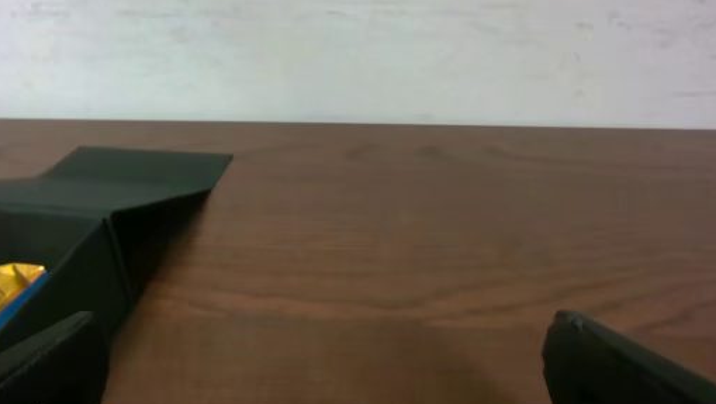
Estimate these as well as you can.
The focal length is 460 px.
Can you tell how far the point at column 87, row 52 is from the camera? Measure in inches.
22.3 inches

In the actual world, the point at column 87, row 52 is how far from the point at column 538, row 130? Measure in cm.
60.1 centimetres

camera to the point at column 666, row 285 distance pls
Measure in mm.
365 millimetres

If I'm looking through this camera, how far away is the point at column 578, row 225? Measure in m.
0.428 metres

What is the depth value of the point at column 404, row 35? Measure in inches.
22.0 inches

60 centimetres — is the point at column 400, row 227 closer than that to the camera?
Yes

